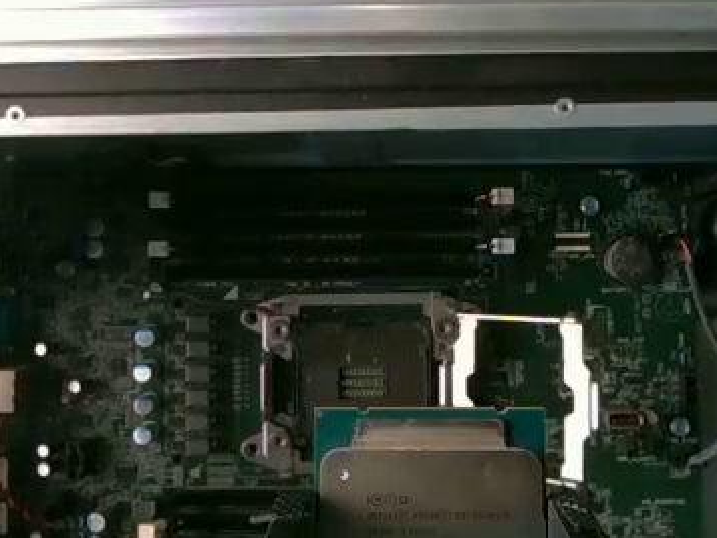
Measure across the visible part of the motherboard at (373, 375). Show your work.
Actual size ≈ 28.3 cm
Edges: (19, 384), (694, 368)
Size in pixels = √((694 - 19)² + (384 - 368)²) = 675 px
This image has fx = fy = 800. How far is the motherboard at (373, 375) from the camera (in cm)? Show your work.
Depth = focal length × actual size / size in pixels = 800 × 28.3 / 675 = 33.5 cm
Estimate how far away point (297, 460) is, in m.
0.34
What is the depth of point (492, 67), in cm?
19.8
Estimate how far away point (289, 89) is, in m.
0.20
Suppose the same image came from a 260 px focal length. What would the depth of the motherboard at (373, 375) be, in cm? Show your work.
Depth = focal length × actual size / size in pixels = 260 × 28.3 / 675 = 10.9 cm
